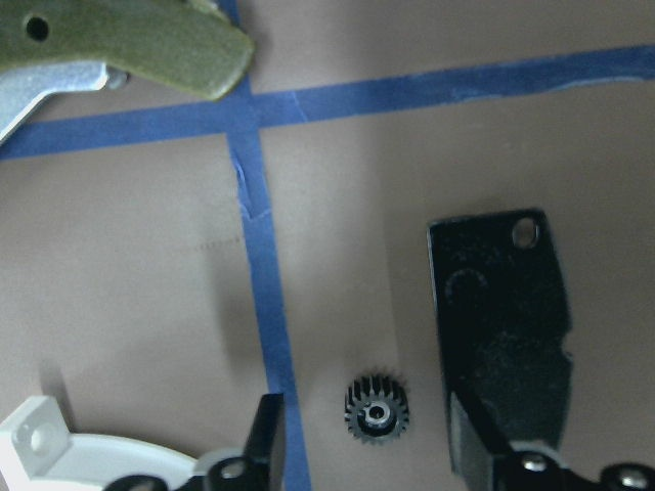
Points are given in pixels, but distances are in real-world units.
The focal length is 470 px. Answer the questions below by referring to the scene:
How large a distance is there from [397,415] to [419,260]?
59mm

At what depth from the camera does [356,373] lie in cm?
18.0

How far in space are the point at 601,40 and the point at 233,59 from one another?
0.380 feet

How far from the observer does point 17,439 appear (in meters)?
0.159

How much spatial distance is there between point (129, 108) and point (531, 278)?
0.483 ft

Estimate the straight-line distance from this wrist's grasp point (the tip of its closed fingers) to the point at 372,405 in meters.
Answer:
0.016

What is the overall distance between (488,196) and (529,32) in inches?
2.11

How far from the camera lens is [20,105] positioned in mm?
140

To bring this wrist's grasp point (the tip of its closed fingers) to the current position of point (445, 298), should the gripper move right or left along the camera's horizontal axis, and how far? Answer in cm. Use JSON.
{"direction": "right", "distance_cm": 2.7}

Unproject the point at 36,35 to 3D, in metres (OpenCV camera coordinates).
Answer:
(-0.081, -0.057, 0.128)

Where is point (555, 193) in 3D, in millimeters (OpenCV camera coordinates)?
(76, -17, 162)

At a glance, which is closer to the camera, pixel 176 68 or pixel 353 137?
pixel 176 68

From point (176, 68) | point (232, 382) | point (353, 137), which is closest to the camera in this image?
point (176, 68)

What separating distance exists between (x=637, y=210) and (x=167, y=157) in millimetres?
163

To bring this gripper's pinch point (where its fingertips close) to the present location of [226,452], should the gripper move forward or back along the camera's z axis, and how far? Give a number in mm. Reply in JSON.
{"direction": "forward", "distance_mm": 28}

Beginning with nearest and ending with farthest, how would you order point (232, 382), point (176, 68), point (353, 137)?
point (176, 68) → point (353, 137) → point (232, 382)

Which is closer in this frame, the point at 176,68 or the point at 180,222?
the point at 176,68

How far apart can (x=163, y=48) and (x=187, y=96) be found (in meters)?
0.022

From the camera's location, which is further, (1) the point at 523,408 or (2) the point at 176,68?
(1) the point at 523,408

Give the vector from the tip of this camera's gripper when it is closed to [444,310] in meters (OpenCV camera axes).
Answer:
(0.027, -0.036, 0.004)

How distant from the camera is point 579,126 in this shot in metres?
0.157

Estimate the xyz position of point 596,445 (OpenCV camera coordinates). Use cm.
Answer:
(10.3, 7.8, 18.3)

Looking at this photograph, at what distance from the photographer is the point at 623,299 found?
0.557ft

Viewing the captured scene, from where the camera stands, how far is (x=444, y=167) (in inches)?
6.34

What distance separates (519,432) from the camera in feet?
0.565

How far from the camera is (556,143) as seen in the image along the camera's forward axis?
15.8 centimetres

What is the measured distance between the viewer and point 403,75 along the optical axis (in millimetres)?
154
